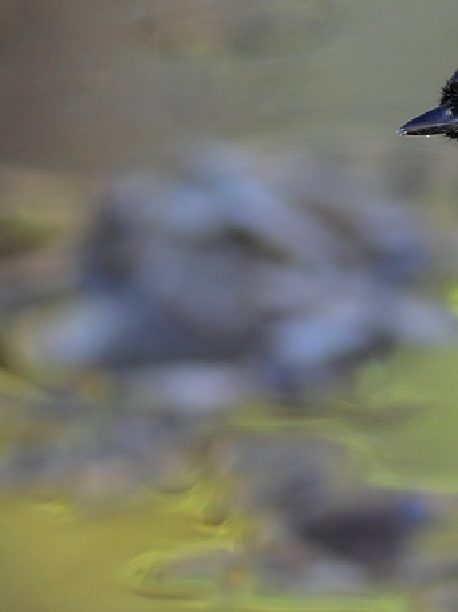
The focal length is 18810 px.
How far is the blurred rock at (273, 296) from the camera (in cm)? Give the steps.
Edge pixels: (39, 343), (424, 235)
True size ≈ 6.2 cm
Size in pixels = sqrt((424 - 39)^2 + (343 - 235)^2) = 400 px
Distance = focal length * true size / size in pixels = 18810 * 6.2 / 400 = 291.6 cm
